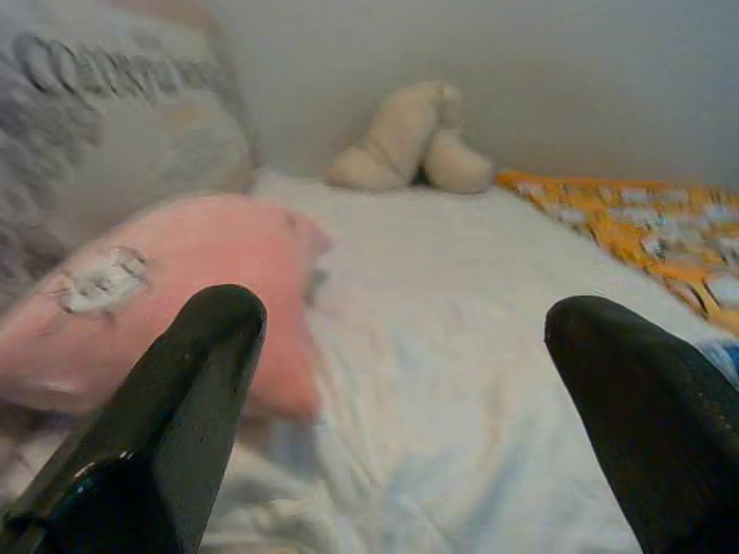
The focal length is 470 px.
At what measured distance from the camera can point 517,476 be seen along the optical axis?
388 mm

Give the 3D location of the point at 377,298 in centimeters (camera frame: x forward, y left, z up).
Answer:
(64.5, -0.7, -3.0)

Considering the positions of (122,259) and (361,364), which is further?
(361,364)

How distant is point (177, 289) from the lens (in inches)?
14.38

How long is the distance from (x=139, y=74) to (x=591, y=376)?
82.5 centimetres

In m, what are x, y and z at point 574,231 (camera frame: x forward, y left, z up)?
(0.988, -0.425, 0.095)

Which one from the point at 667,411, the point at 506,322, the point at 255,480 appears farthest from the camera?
the point at 506,322

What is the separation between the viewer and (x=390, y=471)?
0.382m

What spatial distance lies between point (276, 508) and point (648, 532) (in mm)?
334

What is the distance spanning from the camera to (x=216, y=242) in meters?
0.432

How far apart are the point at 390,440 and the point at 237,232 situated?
0.240 meters

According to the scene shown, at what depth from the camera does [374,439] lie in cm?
40.3

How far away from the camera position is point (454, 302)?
65.2 centimetres

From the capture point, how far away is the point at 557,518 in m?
0.367

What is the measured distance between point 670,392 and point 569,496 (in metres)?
0.372

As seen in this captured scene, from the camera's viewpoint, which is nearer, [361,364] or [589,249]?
[361,364]

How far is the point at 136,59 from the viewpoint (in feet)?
2.391

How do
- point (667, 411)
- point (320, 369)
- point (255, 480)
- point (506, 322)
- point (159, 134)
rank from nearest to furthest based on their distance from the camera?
point (667, 411)
point (255, 480)
point (320, 369)
point (506, 322)
point (159, 134)

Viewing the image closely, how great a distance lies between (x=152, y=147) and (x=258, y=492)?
56.8 centimetres

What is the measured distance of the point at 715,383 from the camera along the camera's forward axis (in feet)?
0.219

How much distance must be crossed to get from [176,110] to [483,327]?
2.109 ft

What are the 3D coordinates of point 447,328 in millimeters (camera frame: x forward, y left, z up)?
(582, -93, -64)

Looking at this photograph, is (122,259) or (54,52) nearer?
(122,259)
